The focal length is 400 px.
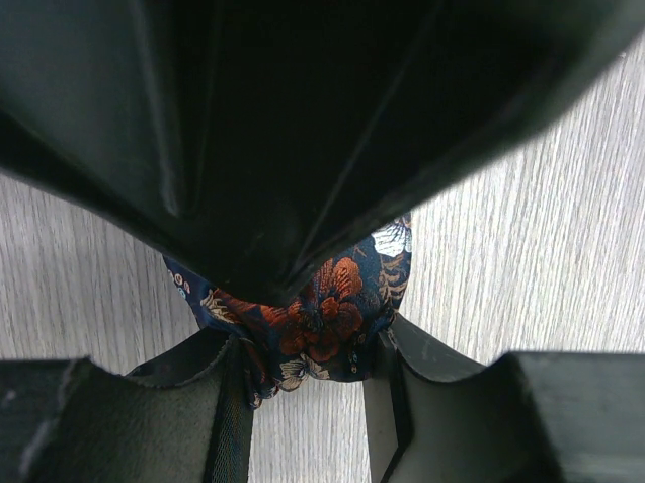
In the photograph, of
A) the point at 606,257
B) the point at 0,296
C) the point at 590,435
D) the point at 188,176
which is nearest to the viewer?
the point at 590,435

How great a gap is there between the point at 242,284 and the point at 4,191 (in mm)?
111

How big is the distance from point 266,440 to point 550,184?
0.16 metres

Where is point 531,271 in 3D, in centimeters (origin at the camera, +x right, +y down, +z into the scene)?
(9.2, 1.3, 17.4)

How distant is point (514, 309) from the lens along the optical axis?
0.18m

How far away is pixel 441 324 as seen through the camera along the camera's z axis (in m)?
0.17

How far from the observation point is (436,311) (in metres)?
0.17

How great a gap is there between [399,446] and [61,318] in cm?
13.6

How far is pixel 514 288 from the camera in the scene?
0.17 metres

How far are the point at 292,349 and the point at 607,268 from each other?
15.8 centimetres

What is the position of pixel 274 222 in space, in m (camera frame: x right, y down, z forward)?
(-0.008, -0.003, 0.063)

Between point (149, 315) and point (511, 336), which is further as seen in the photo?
point (511, 336)

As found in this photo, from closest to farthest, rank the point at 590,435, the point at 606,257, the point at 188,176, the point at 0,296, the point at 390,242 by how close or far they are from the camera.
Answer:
the point at 590,435
the point at 188,176
the point at 390,242
the point at 0,296
the point at 606,257

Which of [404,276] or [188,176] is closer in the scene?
[188,176]

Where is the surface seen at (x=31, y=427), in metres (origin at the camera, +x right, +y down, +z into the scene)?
(-0.022, 0.014, 0.030)

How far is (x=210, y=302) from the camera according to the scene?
0.10 meters

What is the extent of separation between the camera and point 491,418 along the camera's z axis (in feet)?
0.14

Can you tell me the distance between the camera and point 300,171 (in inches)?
2.05

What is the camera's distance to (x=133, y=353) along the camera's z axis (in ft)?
0.51

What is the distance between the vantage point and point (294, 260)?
72mm

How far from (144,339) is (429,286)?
0.386 ft

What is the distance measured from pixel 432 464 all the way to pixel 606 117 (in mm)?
165

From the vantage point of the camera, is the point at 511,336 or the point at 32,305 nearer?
the point at 32,305
